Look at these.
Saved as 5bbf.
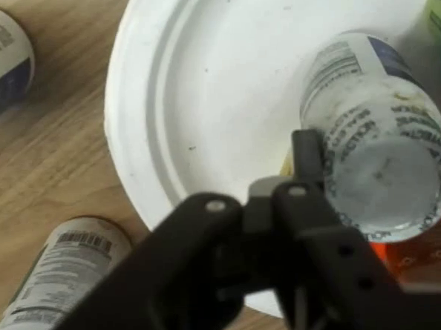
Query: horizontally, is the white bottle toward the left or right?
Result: right
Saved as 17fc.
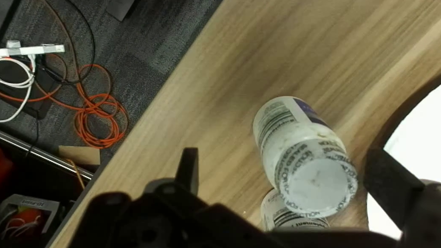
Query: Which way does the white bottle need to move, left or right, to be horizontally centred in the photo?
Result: left
